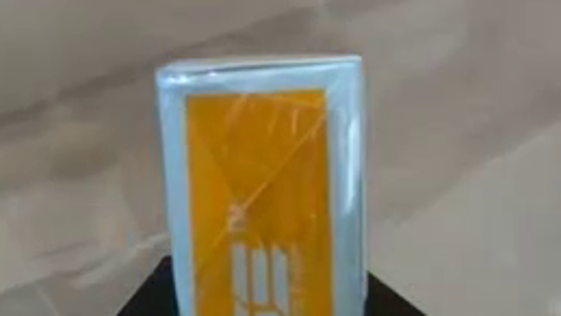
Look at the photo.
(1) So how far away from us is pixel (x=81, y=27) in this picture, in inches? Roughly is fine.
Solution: 7 in
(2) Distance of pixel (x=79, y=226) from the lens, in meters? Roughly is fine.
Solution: 0.19 m
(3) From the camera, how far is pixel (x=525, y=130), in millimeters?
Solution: 206 mm
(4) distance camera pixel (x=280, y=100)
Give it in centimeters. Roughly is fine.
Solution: 7 cm
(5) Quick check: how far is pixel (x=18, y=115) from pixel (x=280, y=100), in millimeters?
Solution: 130 mm
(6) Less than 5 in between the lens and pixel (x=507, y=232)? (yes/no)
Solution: no
